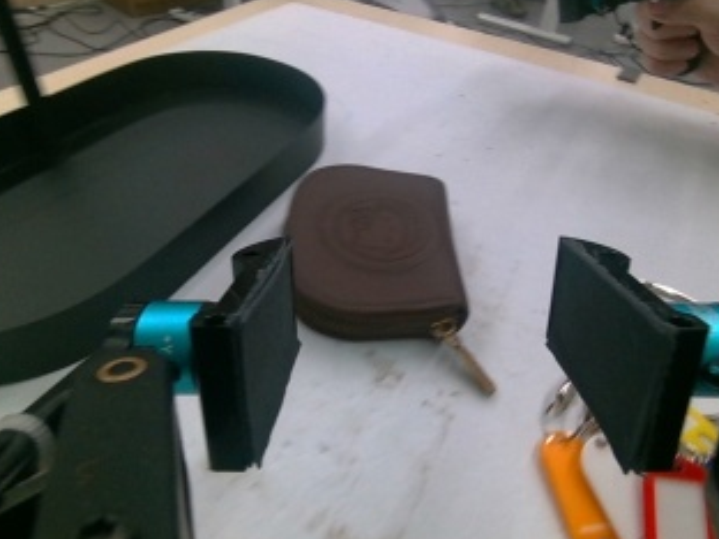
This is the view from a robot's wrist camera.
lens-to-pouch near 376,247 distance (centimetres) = 23
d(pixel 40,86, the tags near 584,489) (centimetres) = 34
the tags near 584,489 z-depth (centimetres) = 18
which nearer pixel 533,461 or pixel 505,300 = pixel 533,461
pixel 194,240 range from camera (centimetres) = 24
